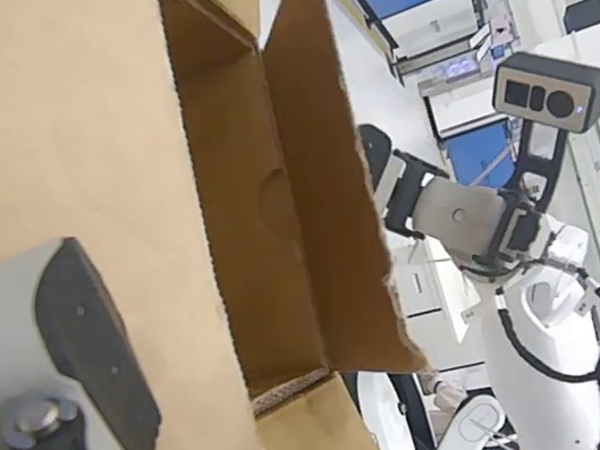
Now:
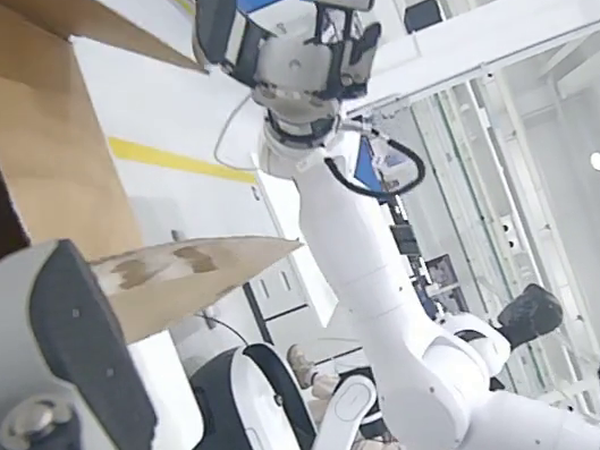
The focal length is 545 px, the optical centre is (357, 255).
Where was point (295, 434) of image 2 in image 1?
[415, 445]
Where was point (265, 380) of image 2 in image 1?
[391, 385]
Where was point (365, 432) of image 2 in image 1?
out of view
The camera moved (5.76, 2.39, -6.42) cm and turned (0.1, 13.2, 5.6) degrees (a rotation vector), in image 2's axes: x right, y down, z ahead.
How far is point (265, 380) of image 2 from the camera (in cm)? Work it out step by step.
Same point in image 1: (391, 385)
Lens distortion: small
Corrected for the turn = (391, 385) rotated by (-0.1, -13.2, -5.6) degrees = (278, 389)
Shift in x = 278 − 265 = 13 px
Pixels from centre = 278 − 357 = -79 px
Depth = (focal length × move right − pixels from centre × move ahead) ÷ shift = (545 × 5.76 − (-79) × (-6.42)) ÷ 13 = (3139.2 − 507.18) ÷ 13 = 2632.02 ÷ 13 = 202.5 cm
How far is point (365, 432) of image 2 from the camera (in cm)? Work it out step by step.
Same point in image 1: out of view, so can't triangulate
Depth by eye ≈ 217.7 cm
